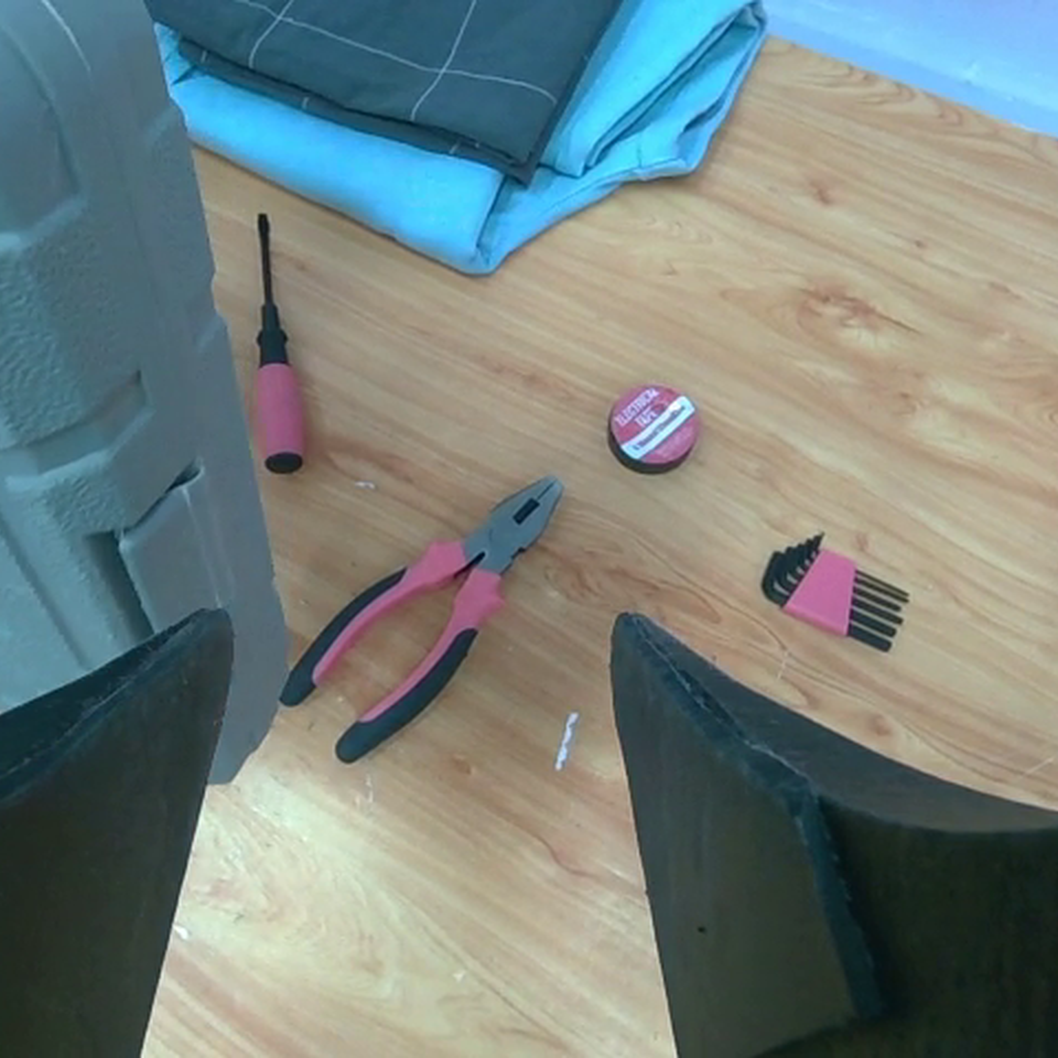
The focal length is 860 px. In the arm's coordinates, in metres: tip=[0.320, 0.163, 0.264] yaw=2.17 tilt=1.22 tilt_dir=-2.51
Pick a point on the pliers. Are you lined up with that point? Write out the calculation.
Pliers: at (483, 556)
Spot straight below the gripper: (484, 760)
Error right in the image ≈ 0.001 m
Error up in the image ≈ 0.090 m
Image right, in the arm's axes = (cos(yaw), sin(yaw)) = (cos(2.17), sin(2.17)) = (-0.564, 0.826)
Image up, in the arm's axes = (-sin(yaw), cos(yaw)) = (-0.826, -0.564)
Move = error right × image right + error up × image up = 0.001 × (-0.564, 0.826) + 0.090 × (-0.826, -0.564) = (-0.075, -0.050) m
Goal = tip + move = (0.320, 0.163) + (-0.075, -0.050) = (0.245, 0.113) m
Distance to move = √((-0.075)² + (-0.050)²) = 0.090 m
Lined up (within 0.02 m)? 0.090 ≥ 0.02, so no
